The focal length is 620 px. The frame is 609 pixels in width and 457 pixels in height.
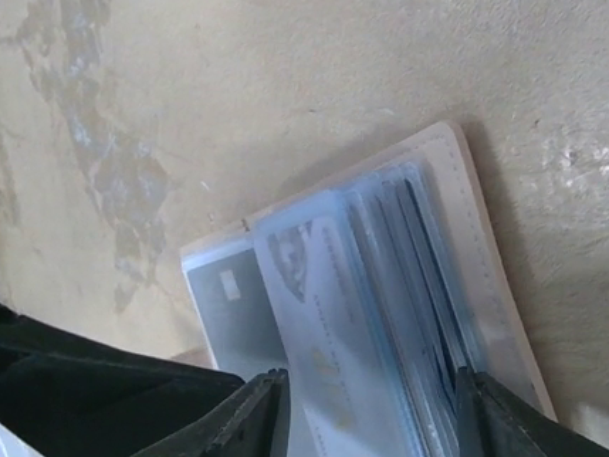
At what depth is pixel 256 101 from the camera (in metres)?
0.211

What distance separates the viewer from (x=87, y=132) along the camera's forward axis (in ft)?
1.082

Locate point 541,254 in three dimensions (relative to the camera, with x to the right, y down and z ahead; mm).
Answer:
(55, 6, 138)

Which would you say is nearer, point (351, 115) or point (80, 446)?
point (351, 115)

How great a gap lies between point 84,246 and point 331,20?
0.821 feet

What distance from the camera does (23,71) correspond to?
0.384m

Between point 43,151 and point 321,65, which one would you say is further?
point 43,151

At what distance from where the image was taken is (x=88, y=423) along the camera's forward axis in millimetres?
204

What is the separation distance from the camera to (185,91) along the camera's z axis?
24.6cm

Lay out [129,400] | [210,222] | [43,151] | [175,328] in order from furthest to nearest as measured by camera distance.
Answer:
[43,151]
[175,328]
[210,222]
[129,400]

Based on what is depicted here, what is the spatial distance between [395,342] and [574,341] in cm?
4.7

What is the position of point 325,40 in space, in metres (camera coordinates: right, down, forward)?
(0.007, -0.054, 0.179)

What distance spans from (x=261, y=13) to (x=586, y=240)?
12.4cm

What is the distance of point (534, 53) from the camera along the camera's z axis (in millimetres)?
129

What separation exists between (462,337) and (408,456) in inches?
1.54

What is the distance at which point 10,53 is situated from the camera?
0.394m

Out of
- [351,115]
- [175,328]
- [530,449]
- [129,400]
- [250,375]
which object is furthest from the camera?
[175,328]

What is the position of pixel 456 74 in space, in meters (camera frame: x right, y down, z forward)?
(0.037, -0.037, 0.146)

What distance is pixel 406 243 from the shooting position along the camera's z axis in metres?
0.158

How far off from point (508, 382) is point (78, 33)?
10.34 inches

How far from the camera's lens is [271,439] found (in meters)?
0.133

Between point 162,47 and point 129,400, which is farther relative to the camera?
point 162,47
